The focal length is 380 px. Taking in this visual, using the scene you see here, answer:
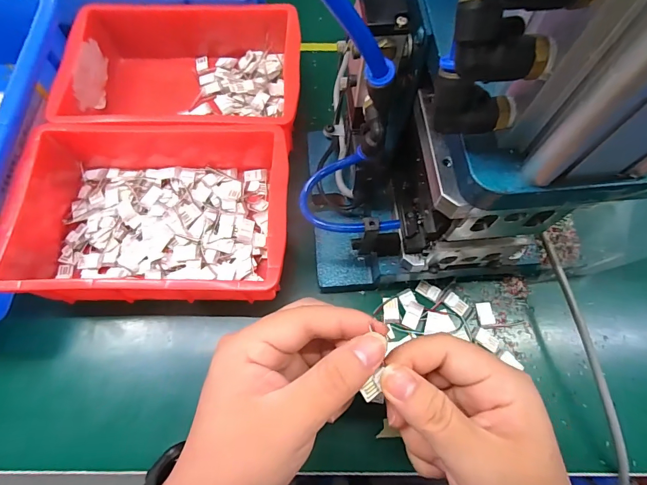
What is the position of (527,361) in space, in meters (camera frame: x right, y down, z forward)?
(0.157, 0.092, 0.289)

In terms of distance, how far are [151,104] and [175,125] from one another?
3.81 inches

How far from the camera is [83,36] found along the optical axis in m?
0.323

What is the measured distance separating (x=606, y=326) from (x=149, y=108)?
1.486ft

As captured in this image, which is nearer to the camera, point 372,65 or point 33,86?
point 372,65

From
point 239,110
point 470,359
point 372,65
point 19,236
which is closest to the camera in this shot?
point 372,65

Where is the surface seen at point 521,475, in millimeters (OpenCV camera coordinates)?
(92, 109, 176)

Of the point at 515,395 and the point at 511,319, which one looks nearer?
the point at 515,395

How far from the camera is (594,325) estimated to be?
0.298m

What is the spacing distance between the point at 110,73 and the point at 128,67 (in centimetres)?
2.3

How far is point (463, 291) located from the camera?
308 millimetres

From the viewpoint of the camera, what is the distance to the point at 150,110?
377 mm

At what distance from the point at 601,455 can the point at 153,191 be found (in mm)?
395

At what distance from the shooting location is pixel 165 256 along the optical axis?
0.300 m

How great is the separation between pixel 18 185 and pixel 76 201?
0.160ft

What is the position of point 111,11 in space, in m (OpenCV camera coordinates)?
(-0.191, -0.209, 0.341)

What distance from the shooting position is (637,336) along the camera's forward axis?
0.970 ft

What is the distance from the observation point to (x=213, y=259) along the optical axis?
30.0cm

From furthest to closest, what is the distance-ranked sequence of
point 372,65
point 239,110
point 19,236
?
point 239,110 → point 19,236 → point 372,65

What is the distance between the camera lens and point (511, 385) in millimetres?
192

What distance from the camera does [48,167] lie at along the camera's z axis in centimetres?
30.6

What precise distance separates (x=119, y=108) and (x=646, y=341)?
49.4 cm
